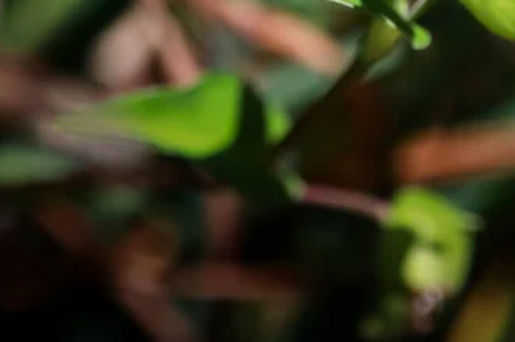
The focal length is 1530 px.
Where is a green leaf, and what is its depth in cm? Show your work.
Pixel: (198, 130)
Edge pixels: (60, 116), (280, 140)
Span in the image = √((280 - 60)² + (140 - 116)²) = 221 px
Physical span ≈ 4.9 cm
Depth = focal length × physical span / span in the image = 1530 × 4.9 / 221 = 33.9 cm
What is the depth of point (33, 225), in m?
0.484
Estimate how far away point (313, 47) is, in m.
0.489
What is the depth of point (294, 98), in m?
0.451
